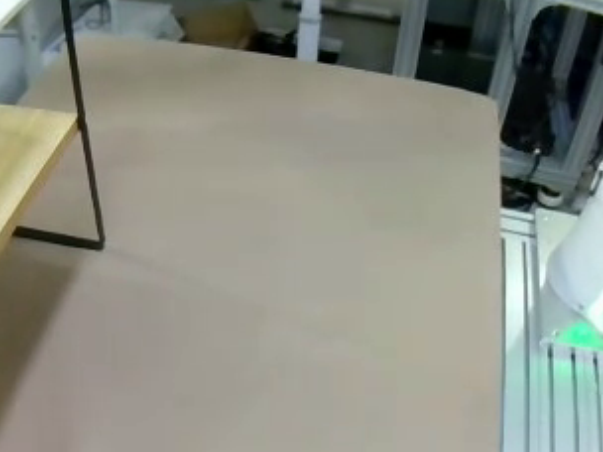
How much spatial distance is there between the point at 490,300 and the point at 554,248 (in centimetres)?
27.8

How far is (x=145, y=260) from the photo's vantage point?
69.3 centimetres

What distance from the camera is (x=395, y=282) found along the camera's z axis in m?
0.700

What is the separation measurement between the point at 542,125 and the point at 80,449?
1.916 meters

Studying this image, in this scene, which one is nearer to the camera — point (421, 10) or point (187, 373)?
point (187, 373)

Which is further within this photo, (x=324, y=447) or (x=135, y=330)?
(x=135, y=330)

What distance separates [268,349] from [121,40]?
1.891 ft

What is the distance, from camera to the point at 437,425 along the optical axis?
58.6 centimetres

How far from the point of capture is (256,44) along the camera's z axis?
8.878ft

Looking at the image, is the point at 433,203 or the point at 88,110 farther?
the point at 88,110

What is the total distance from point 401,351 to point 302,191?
22.8cm

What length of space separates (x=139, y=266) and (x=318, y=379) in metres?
0.210

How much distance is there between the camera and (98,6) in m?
2.121

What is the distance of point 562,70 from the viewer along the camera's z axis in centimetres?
241.1

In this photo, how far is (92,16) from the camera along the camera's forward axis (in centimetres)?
213.0

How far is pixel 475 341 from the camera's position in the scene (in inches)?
25.76

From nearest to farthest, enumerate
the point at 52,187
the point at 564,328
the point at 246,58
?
the point at 52,187 → the point at 564,328 → the point at 246,58

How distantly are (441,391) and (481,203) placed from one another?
266 millimetres

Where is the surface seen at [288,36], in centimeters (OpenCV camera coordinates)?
(-4.3, -75.4, 280.1)

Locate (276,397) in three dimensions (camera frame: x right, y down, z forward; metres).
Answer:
(-0.020, 0.144, 0.593)

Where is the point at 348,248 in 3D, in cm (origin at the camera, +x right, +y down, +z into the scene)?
(4.7, 2.2, 72.8)

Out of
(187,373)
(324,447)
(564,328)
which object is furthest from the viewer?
(564,328)

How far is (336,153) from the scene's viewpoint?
840mm
